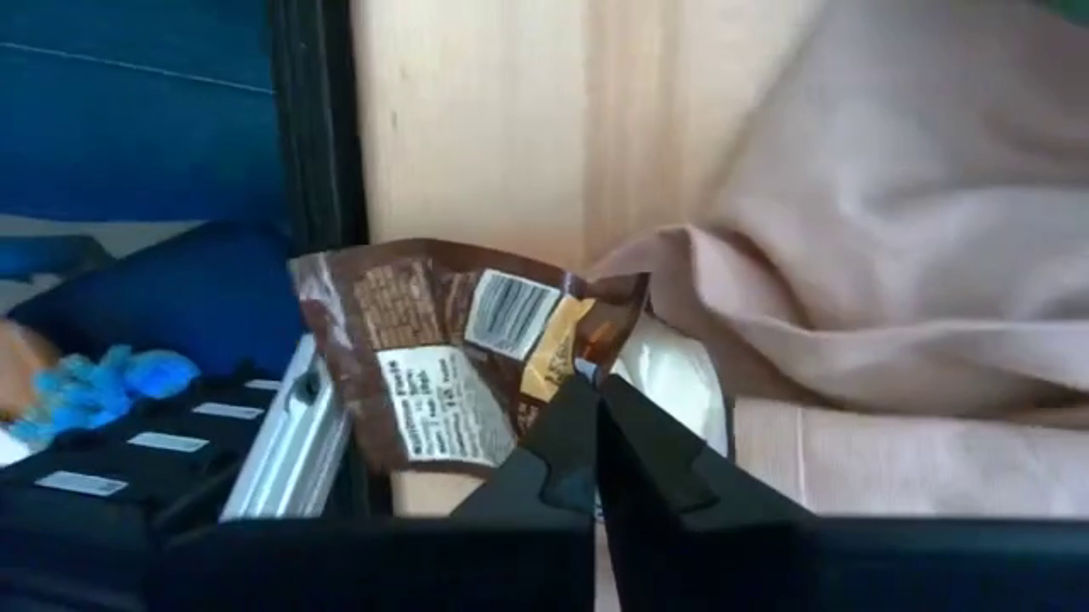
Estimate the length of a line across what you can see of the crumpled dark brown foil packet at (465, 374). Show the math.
Actual span ~ 6.3 cm
Endpoints: (463, 471), (470, 245)
Span in the image = sqrt((470 - 463)**2 + (471 - 245)**2) = 226 px
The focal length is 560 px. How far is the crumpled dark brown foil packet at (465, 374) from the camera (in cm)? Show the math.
Distance = focal length * actual span / span in the image = 560 * 6.3 / 226 = 15.6 cm
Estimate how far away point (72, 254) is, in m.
0.562
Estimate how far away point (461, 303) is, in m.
0.145
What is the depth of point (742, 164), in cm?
13.7
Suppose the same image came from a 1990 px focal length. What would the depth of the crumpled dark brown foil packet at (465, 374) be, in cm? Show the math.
Distance = focal length * actual span / span in the image = 1990 * 6.3 / 226 = 55.5 cm
